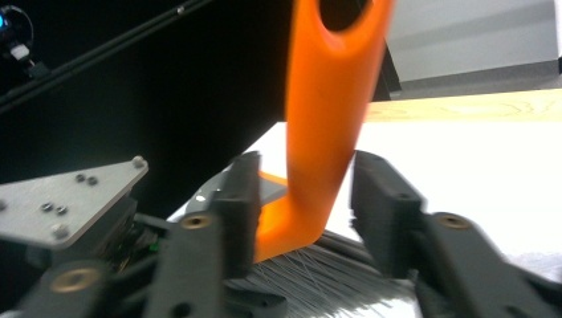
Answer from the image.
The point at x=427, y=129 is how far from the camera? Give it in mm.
It's about 381 mm away.
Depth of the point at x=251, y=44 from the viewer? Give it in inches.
That's 42.1 in.
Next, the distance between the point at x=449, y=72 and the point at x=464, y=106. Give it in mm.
It comes to 1415 mm.
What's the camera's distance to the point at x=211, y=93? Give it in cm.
100.1 cm from the camera.
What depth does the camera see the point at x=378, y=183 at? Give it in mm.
I'd say 81 mm.
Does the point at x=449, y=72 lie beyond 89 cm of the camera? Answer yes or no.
yes
